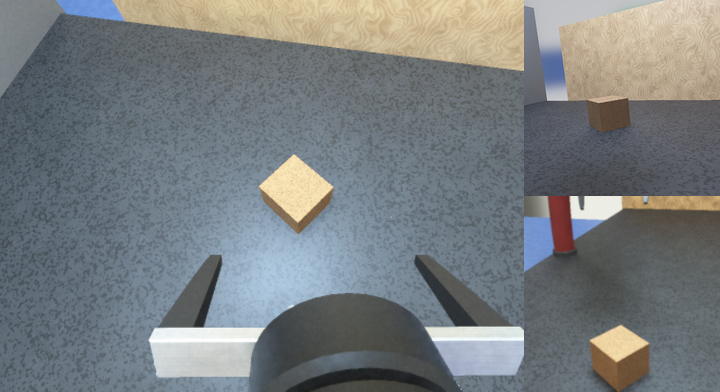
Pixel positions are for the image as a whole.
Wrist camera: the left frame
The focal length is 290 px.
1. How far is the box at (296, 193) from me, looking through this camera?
39 centimeters
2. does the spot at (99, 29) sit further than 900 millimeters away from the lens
no
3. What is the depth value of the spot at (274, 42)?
58 centimeters
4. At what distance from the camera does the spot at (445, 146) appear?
45 centimeters
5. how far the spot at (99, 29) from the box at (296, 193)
59 centimeters
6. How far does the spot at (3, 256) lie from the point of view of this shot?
48 centimeters
